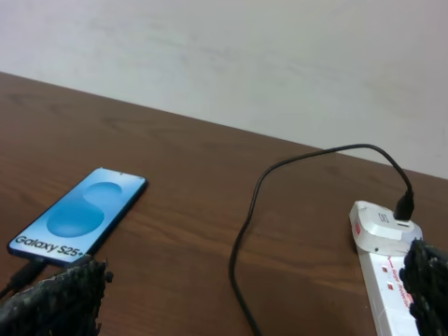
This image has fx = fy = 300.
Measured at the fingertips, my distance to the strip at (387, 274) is 10.9 inches.
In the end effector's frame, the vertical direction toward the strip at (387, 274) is down.
